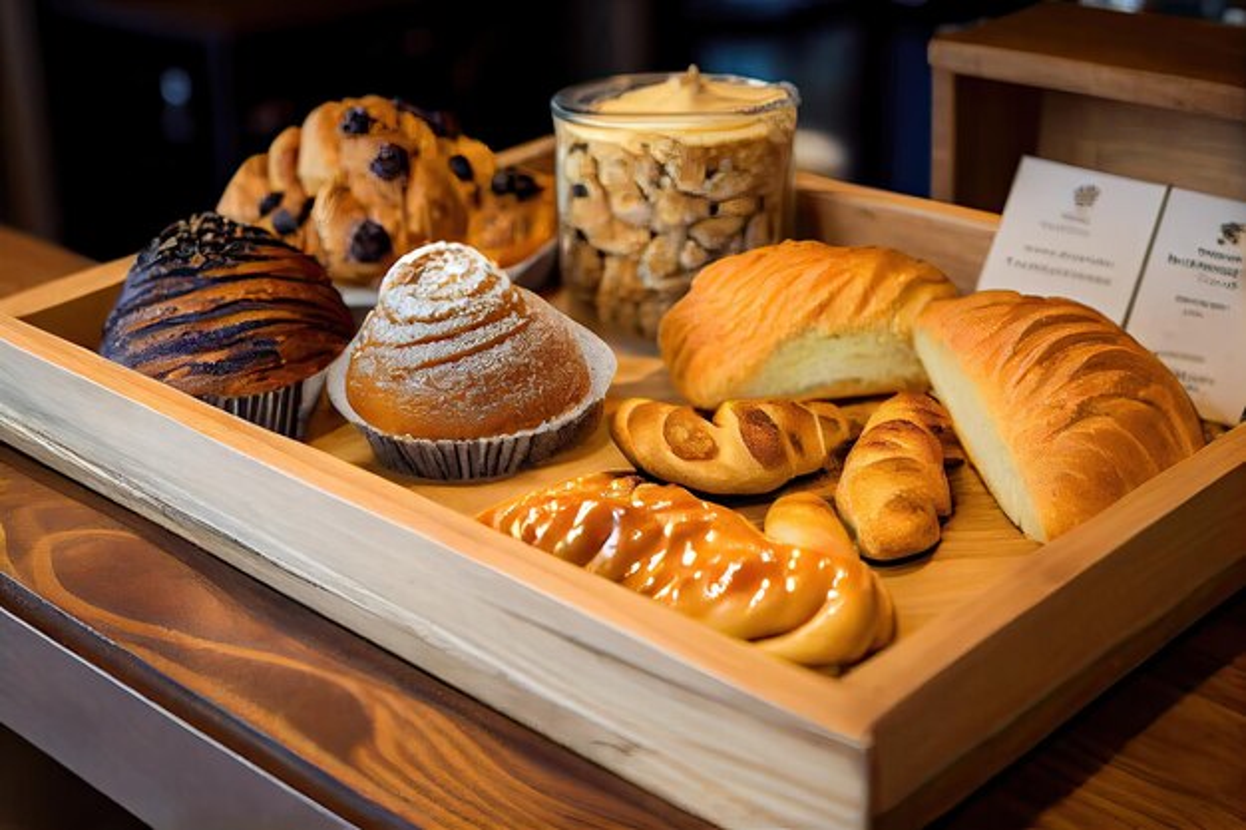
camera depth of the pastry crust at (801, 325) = 86.2 cm
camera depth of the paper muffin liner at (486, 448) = 82.7 cm
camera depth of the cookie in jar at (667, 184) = 89.7 cm
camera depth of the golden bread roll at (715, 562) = 71.3 cm
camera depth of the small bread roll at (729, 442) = 81.2 cm
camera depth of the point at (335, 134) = 97.2 cm
